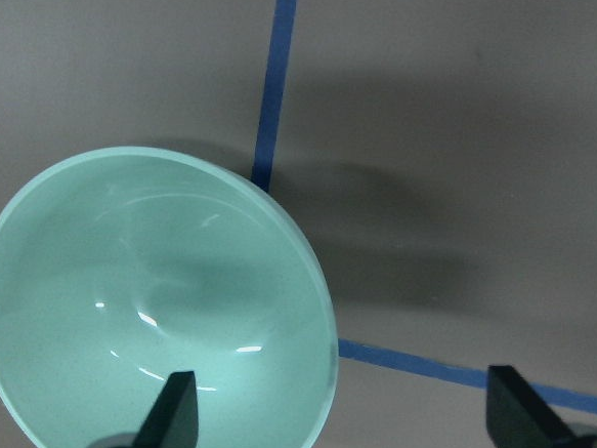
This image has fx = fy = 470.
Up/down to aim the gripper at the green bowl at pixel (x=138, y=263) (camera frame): Up.
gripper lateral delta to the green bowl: 0.09 meters left.
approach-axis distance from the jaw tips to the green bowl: 0.08 meters.
